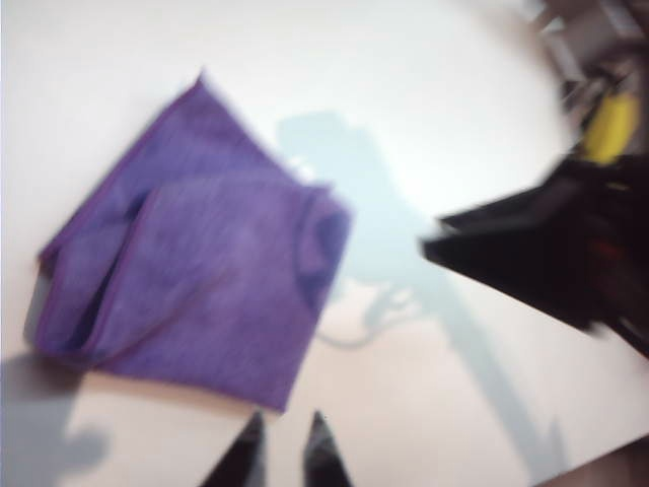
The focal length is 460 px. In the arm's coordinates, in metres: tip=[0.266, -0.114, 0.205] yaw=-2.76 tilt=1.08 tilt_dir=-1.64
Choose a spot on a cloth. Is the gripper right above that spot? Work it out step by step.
Cloth: pixel (193, 268)
Where the gripper would land: (76, 432)
Error right in the image ≈ 0.030 m
Error up in the image ≈ 0.081 m
Image right, in the arm's axes = (cos(yaw), sin(yaw)) = (cos(-2.76), sin(-2.76)) = (-0.928, -0.372)
Image up, in the arm's axes = (-sin(yaw), cos(yaw)) = (0.372, -0.928)
Move = error right × image right + error up × image up = 0.030 × (-0.928, -0.372) + 0.081 × (0.372, -0.928) = (0.002, -0.086) m
New position = tip + move = (0.266, -0.114) + (0.002, -0.086) = (0.268, -0.200) m
Distance to move = √(0.002² + (-0.086)²) = 0.086 m
Lined up (within 0.02 m)? 0.086 ≥ 0.02, so no
